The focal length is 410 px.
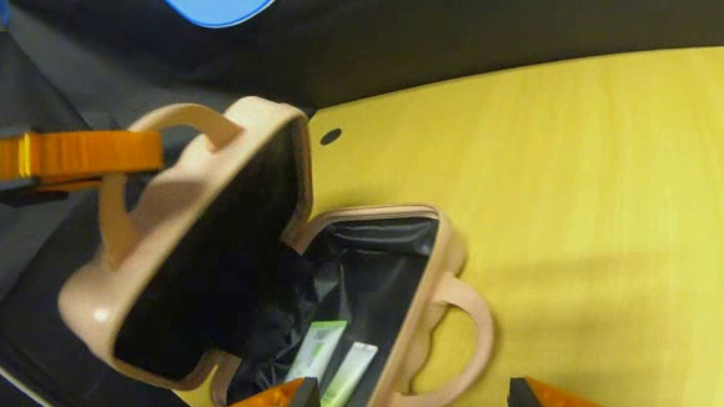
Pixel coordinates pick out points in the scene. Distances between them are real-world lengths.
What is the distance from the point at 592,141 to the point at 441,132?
26.9cm

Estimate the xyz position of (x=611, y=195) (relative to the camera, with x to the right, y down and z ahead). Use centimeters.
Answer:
(28.2, -1.2, 39.2)

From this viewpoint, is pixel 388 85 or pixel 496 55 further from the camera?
pixel 388 85

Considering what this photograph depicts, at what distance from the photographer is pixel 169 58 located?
2.764ft

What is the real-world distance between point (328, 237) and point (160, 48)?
2.305 feet

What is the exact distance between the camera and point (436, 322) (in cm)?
37.2

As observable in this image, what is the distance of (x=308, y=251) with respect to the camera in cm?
54.3

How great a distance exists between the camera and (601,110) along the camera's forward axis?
490 millimetres

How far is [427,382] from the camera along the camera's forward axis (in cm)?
35.5

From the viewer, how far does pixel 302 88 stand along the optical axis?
890mm

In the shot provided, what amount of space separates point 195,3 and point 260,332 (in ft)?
2.295

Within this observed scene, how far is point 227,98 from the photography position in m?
0.985

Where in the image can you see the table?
[673, 252]

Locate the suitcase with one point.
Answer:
[186, 234]

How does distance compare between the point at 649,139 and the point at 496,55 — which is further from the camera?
the point at 496,55

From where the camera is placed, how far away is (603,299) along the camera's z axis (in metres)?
0.318

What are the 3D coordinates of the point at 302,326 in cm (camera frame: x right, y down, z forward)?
(-7.8, 17.7, 48.5)

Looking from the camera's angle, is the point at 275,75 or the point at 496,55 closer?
the point at 496,55

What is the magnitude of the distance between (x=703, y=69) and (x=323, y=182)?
0.718m
